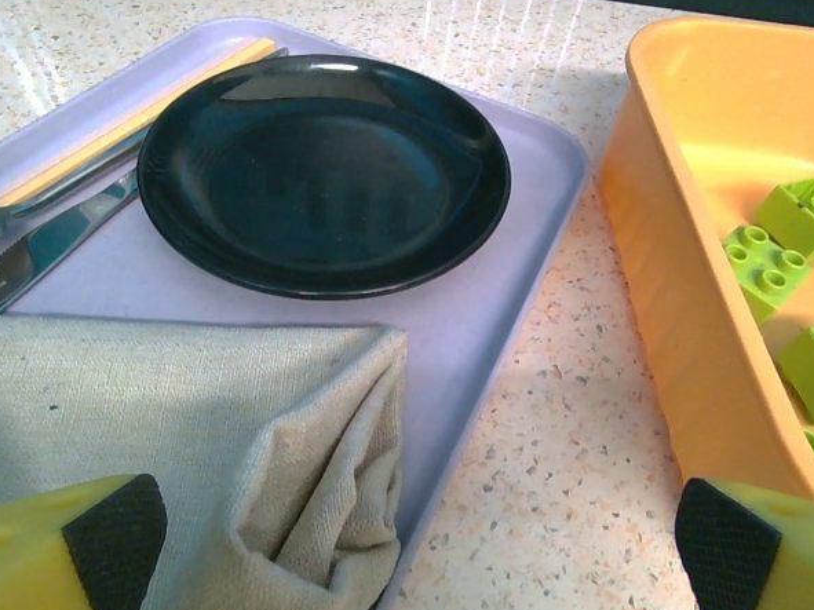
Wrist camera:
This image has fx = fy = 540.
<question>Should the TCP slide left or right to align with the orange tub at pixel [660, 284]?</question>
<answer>Right.</answer>
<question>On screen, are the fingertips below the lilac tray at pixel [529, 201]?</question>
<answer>Yes.</answer>
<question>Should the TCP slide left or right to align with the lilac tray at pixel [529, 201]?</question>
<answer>Right.</answer>
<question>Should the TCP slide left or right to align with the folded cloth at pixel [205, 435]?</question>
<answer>Left.</answer>
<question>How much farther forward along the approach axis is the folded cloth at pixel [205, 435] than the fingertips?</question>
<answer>Roughly 0.049 m.</answer>
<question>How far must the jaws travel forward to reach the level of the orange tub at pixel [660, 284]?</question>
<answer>Roughly 0.101 m.</answer>
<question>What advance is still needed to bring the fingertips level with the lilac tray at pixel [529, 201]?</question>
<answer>Roughly 0.176 m.</answer>
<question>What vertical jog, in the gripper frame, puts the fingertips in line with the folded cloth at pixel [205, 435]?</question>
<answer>Down by 0.027 m.</answer>
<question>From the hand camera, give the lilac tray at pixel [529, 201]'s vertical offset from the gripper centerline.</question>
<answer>Up by 0.005 m.</answer>
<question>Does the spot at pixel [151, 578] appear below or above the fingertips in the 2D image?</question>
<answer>Below.</answer>
